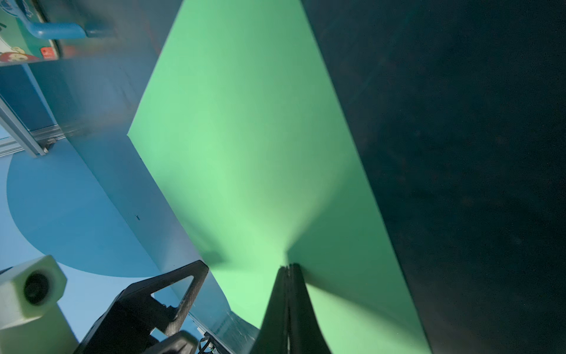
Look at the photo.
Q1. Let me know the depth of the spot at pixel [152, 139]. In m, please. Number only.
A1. 0.131

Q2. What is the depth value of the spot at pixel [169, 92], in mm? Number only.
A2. 91

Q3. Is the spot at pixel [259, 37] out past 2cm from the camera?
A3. yes

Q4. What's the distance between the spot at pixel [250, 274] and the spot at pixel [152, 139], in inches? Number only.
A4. 4.2

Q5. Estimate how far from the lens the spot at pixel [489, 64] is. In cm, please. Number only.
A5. 3.0

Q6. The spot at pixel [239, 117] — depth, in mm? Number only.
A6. 69

